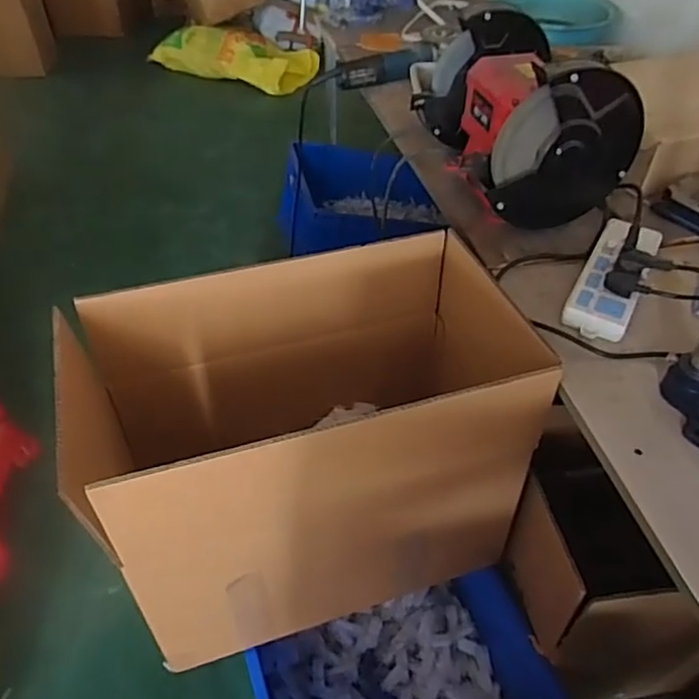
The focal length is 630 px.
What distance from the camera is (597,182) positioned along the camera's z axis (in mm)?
928

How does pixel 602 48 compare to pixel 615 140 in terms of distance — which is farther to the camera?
pixel 602 48

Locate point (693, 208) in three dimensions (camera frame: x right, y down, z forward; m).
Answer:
(0.519, -0.212, 0.951)

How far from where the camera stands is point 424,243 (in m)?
0.947

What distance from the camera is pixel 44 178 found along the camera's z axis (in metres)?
2.435

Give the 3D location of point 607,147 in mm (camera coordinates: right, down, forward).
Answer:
(365, -285, 890)

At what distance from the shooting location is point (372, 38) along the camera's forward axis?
5.407ft

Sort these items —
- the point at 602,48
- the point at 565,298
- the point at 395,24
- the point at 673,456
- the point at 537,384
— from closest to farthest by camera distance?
1. the point at 673,456
2. the point at 537,384
3. the point at 565,298
4. the point at 602,48
5. the point at 395,24

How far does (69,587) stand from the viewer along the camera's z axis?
120.1 centimetres

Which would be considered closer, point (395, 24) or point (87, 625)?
point (87, 625)

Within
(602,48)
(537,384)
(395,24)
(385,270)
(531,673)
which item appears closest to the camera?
(537,384)

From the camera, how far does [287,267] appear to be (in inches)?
36.60

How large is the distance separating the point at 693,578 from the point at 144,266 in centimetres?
232.0

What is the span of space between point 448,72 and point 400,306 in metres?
0.397

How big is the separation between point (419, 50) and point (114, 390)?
96.7 cm

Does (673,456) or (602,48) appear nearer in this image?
(673,456)

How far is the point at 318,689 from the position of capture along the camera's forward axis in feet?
3.643

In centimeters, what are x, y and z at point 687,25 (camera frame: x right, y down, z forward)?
(65.6, -62.8, 122.2)

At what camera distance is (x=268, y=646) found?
3.723 ft

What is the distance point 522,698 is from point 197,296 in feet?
2.871

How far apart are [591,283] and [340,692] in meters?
0.817

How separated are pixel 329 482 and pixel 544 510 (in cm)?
35.2

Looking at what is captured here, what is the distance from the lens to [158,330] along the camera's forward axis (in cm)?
87.8
